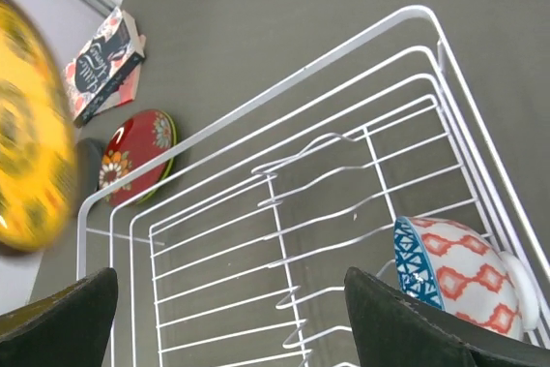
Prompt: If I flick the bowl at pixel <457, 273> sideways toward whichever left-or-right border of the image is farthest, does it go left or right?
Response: left

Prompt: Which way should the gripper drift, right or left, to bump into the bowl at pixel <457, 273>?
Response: right

